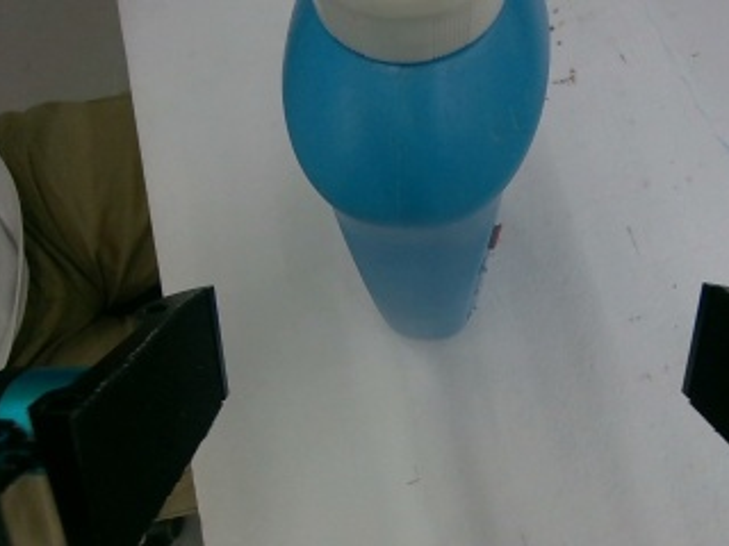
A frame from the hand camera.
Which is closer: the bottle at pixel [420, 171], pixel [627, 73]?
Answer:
Looks like the bottle at pixel [420, 171].
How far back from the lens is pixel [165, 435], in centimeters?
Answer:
7.9 cm from the camera.
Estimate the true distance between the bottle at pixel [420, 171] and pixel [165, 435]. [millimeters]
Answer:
I'd say 60 mm.
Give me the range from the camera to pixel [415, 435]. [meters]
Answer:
0.228 m from the camera.
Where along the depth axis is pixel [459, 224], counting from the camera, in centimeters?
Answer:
Its depth is about 9.7 cm.
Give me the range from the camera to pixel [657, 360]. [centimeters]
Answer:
About 22.1 cm from the camera.
